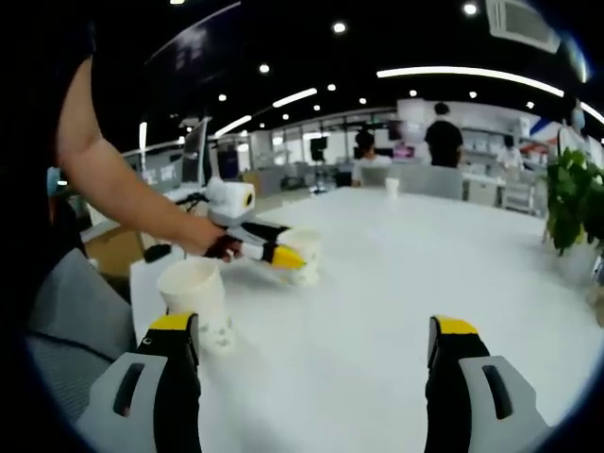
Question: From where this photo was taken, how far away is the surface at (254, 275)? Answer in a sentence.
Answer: The camera is separated from the surface at (254, 275) by 37.7 cm.

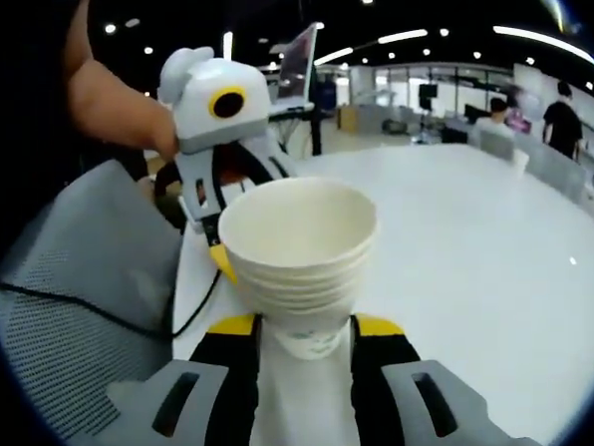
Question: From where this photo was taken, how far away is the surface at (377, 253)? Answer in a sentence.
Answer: The camera is separated from the surface at (377, 253) by 23.2 cm.

